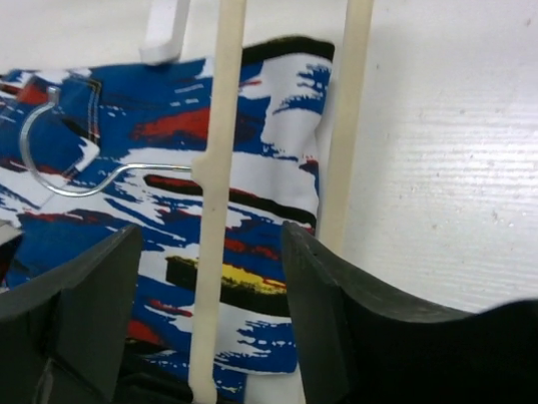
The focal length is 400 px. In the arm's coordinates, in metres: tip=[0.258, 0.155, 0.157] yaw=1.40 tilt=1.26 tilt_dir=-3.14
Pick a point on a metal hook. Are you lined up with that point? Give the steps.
Metal hook: pixel (26, 147)
Spot straight below the gripper: (319, 269)
Offset right in the image ≈ -0.270 m
Offset up in the image ≈ 0.133 m
Image right, in the arm's axes = (cos(yaw), sin(yaw)) = (cos(1.40), sin(1.40)) = (0.170, 0.985)
Image up, in the arm's axes = (-sin(yaw), cos(yaw)) = (-0.985, 0.170)
Move = offset right * image right + offset up * image up = -0.270 * (0.170, 0.985) + 0.133 * (-0.985, 0.170) = (-0.177, -0.243) m
Target = tip + move = (0.258, 0.155) + (-0.177, -0.243) = (0.081, -0.088) m
Length of the move = sqrt((-0.177)^2 + (-0.243)^2) = 0.301 m
Lined up (within 0.02 m)? 0.301 >= 0.02, so no
